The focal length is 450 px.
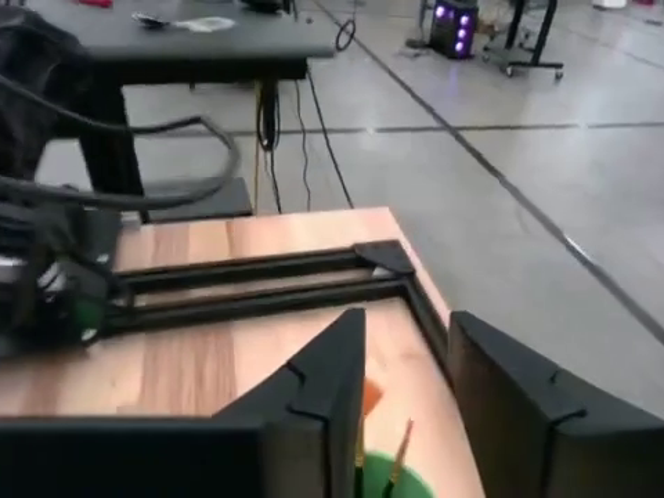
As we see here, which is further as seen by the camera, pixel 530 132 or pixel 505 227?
pixel 530 132

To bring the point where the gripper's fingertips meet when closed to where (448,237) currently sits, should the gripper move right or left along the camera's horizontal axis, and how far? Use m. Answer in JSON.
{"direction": "right", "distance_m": 0.519}

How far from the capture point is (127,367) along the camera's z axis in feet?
1.363

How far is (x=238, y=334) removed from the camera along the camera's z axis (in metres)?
0.453

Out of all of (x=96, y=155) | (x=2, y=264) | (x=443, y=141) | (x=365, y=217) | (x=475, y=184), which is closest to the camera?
(x=2, y=264)

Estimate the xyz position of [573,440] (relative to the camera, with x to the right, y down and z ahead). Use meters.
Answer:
(0.029, 0.023, 0.051)

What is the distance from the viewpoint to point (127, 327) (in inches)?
17.34

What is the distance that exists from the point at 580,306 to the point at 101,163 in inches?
67.83

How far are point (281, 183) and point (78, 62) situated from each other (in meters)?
1.772

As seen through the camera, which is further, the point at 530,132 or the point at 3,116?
the point at 530,132

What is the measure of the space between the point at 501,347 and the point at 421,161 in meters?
2.609

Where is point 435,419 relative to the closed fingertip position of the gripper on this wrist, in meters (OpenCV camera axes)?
(0.071, 0.130, 0.276)

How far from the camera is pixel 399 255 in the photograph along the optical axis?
1.746ft

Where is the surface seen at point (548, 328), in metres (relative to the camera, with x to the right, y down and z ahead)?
(0.812, 0.298, 1.617)

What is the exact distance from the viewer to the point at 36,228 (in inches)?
12.74

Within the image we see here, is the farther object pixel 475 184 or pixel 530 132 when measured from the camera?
pixel 530 132

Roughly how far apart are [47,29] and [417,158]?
2.297 meters

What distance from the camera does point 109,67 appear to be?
0.649 metres

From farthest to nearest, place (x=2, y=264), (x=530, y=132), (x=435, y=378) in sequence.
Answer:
(x=530, y=132)
(x=435, y=378)
(x=2, y=264)

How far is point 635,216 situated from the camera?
226.8cm

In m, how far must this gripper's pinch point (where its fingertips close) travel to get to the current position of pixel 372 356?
0.340

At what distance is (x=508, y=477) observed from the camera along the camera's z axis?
0.070 meters

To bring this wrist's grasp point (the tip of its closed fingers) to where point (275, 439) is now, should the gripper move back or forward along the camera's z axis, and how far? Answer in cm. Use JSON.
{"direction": "back", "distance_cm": 6.7}

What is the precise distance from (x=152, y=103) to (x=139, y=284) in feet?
8.920

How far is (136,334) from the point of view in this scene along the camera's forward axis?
1.463 feet

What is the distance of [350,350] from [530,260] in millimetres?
2038

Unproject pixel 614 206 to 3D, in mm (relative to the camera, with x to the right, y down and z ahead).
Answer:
(1548, -231, 2330)
